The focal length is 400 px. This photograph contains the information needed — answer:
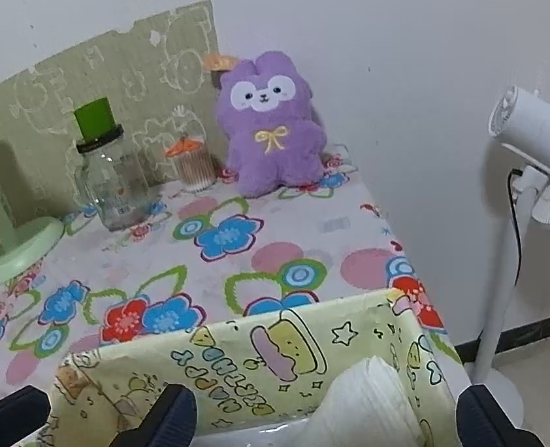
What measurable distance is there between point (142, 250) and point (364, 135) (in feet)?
1.339

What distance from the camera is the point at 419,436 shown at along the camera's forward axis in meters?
0.137

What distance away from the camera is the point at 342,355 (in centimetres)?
20.1

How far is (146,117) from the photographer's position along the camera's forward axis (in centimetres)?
63.3

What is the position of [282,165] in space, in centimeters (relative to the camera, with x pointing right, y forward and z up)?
(0.9, 52.7, 7.7)

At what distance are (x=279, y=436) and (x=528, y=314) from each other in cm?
102.9

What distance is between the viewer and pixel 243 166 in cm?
53.6

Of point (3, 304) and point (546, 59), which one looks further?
point (546, 59)

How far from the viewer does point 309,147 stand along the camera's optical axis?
53.4 centimetres

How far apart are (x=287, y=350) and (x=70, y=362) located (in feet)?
0.407

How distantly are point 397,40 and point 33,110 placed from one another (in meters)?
0.621

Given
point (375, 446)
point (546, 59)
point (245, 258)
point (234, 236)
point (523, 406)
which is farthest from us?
point (523, 406)

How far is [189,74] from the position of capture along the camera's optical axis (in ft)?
1.984

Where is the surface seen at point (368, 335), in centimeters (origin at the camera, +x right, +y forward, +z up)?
(4.8, 19.8, -5.8)

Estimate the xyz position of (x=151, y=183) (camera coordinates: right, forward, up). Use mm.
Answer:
(-216, 684, 74)

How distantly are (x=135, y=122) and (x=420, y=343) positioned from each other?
0.602 metres

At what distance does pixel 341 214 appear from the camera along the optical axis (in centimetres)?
46.1

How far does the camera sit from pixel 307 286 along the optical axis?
362mm

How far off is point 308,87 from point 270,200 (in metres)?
0.182

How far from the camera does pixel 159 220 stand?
21.78 inches

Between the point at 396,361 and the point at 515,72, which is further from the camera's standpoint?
the point at 515,72

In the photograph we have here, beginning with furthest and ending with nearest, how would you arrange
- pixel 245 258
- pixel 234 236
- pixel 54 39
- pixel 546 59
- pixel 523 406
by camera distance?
pixel 523 406, pixel 546 59, pixel 54 39, pixel 234 236, pixel 245 258

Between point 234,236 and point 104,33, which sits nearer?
point 234,236
